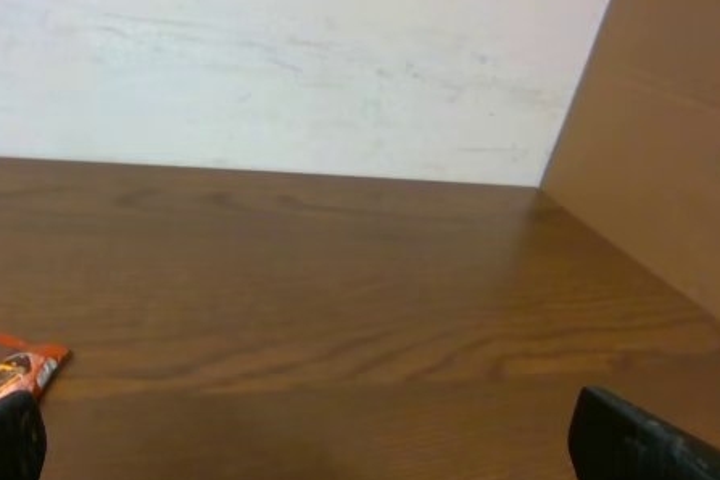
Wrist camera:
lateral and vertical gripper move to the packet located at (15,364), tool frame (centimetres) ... 16.5 to the left, 11.5 down
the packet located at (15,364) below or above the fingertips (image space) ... above
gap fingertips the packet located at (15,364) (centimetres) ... 26.5
